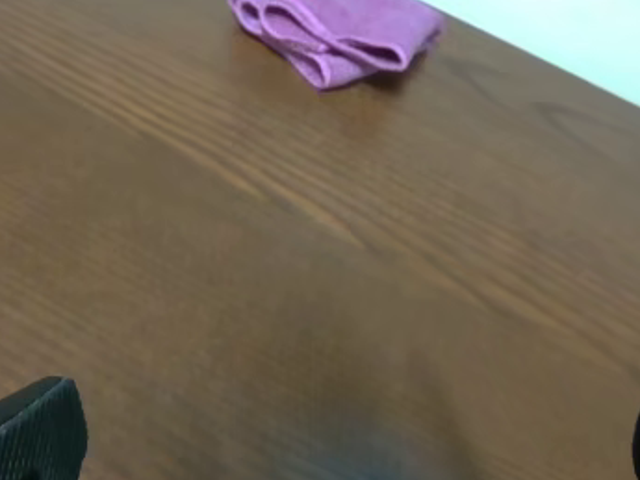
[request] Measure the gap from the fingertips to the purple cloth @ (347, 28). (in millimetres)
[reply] 366 mm
